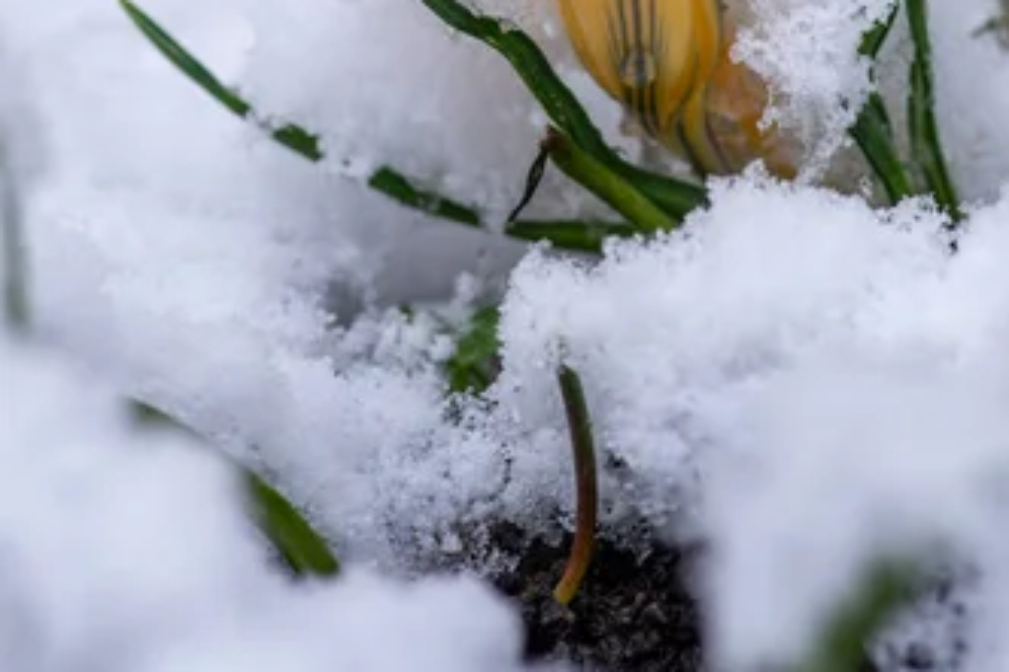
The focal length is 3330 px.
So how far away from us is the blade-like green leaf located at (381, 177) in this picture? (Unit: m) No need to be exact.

0.21 meters

